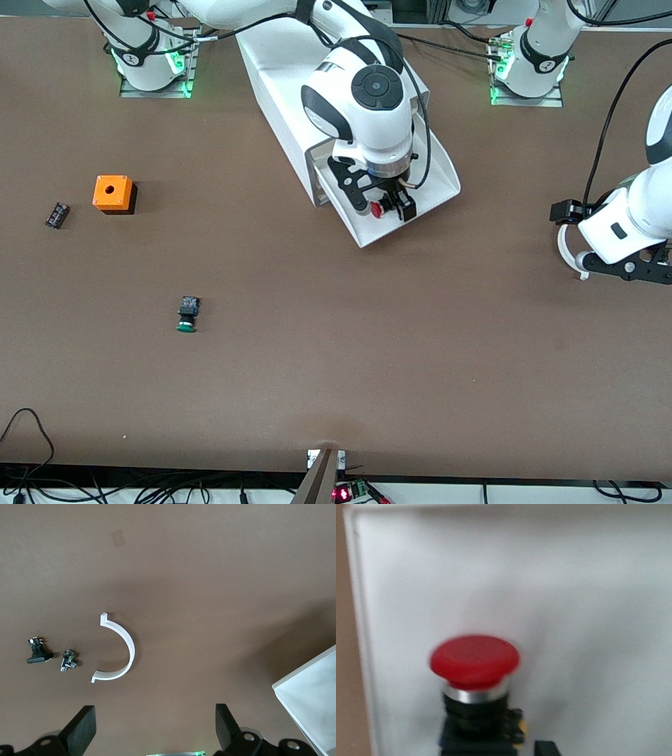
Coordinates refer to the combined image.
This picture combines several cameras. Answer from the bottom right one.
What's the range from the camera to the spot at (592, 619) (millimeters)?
The depth is 196 millimeters.

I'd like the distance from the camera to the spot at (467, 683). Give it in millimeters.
180 millimeters, roughly.

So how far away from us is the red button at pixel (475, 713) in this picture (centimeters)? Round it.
Somewhere near 19 centimeters.

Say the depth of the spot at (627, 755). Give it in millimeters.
219 millimeters or so.

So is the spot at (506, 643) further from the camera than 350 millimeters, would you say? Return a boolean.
False

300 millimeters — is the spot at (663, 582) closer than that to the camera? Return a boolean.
True

